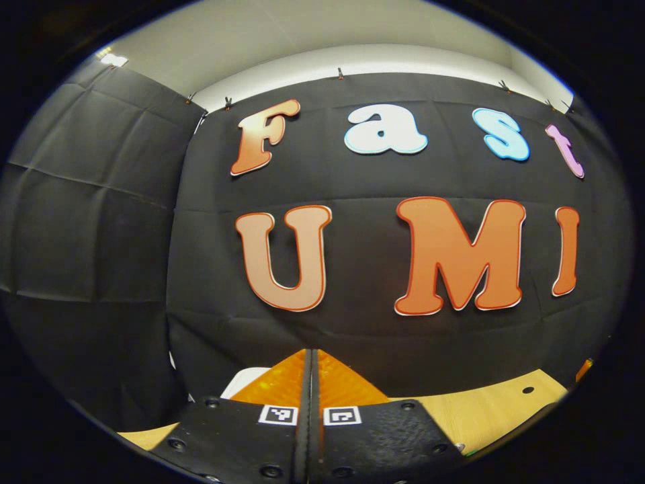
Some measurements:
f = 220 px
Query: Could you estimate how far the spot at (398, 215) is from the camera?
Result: 51.8 cm
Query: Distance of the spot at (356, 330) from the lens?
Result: 52.4 cm
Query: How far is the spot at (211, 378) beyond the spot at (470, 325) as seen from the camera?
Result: 15.9 cm
